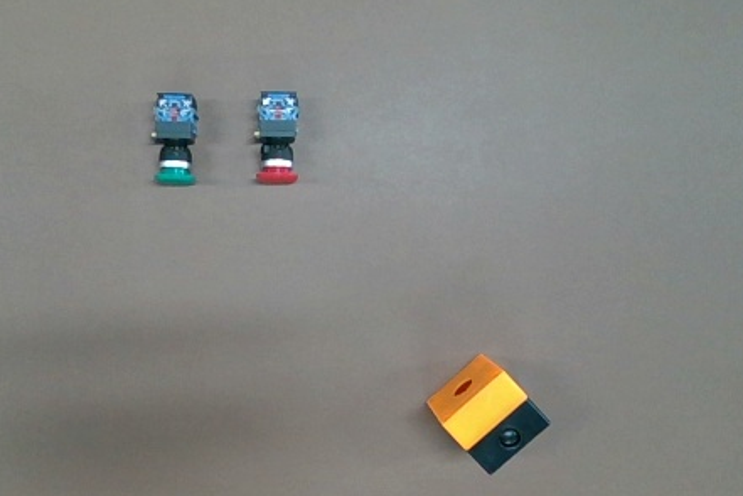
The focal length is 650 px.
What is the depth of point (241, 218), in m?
0.62
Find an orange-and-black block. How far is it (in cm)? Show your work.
Position in the image: (487, 412)
Edges: (455, 377), (519, 449)
Size in the image = √((519 - 455)² + (449 - 377)²) = 96 px
Physical size ≈ 8.6 cm
Distance = focal length × physical size / size in the image = 650 × 8.6 / 96 = 58.2 cm
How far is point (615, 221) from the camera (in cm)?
61.4
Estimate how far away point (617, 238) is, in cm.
61.6
